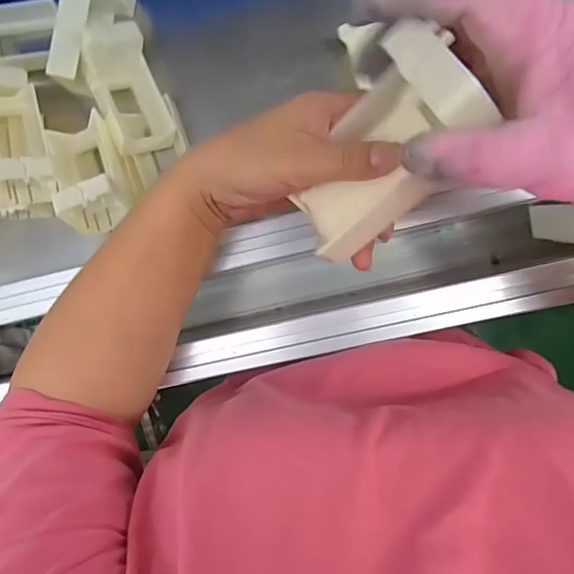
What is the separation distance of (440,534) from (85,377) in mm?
192

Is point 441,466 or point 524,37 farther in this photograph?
point 441,466

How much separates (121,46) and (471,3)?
13.43 inches

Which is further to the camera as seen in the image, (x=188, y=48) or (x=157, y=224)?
(x=188, y=48)

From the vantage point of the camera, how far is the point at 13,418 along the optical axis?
0.26 m

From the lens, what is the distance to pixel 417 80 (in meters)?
0.21

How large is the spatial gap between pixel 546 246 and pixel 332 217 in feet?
0.89

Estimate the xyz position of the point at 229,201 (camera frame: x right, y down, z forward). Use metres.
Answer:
(-0.032, -0.045, 0.261)

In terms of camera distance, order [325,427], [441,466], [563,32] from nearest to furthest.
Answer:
[563,32], [441,466], [325,427]

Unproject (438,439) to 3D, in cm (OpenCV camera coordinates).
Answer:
(7.1, 7.2, 23.3)

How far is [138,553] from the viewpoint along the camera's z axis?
201 mm

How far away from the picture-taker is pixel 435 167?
0.21 m

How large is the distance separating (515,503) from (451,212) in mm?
205

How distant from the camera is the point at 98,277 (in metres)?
0.27

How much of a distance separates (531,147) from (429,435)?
13.3 centimetres

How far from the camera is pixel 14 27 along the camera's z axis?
523 mm

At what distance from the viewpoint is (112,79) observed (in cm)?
44.1

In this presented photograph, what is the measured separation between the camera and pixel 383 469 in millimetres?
222

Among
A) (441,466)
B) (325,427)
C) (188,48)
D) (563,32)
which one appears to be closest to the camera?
(563,32)

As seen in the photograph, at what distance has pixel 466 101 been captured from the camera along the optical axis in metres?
0.20

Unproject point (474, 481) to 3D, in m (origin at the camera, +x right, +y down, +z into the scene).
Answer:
(0.080, 0.084, 0.213)

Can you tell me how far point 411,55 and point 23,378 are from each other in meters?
0.26
